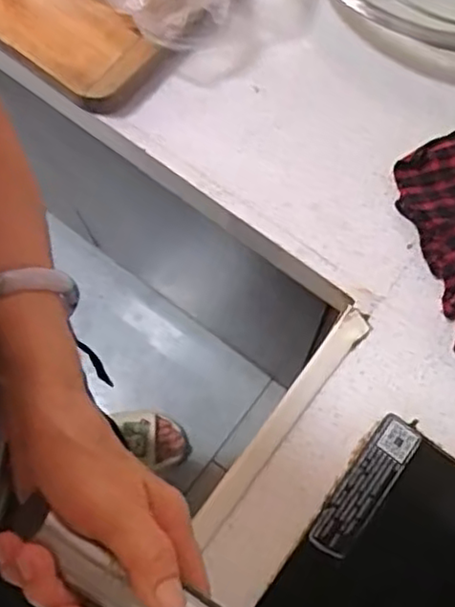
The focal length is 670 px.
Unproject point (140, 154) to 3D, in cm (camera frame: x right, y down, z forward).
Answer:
(-7.5, -12.9, 58.1)

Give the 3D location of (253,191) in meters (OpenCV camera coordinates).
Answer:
(0.022, -0.094, 0.557)

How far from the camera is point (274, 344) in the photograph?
1022mm

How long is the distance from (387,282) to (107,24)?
323 millimetres

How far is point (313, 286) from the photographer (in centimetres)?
55.7

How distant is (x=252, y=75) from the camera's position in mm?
591

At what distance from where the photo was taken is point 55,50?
571mm

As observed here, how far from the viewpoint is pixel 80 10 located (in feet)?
1.89

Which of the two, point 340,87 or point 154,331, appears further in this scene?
point 154,331

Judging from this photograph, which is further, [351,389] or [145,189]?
[145,189]

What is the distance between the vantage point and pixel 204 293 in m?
1.08

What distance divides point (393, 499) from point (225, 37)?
1.548ft

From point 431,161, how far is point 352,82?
11.0 cm

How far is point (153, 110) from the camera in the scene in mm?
584

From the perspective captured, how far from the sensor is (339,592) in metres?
0.66

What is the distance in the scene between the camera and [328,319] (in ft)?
1.89

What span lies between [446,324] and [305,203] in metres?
0.15

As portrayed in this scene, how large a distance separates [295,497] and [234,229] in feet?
0.74

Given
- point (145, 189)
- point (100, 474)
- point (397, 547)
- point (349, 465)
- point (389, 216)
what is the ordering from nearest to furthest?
point (100, 474)
point (349, 465)
point (389, 216)
point (397, 547)
point (145, 189)

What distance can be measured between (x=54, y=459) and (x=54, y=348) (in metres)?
0.06

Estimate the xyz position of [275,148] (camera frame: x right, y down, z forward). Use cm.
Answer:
(4.2, -13.4, 57.4)

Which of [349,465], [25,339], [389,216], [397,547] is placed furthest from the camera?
[397,547]

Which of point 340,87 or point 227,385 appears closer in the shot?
point 340,87
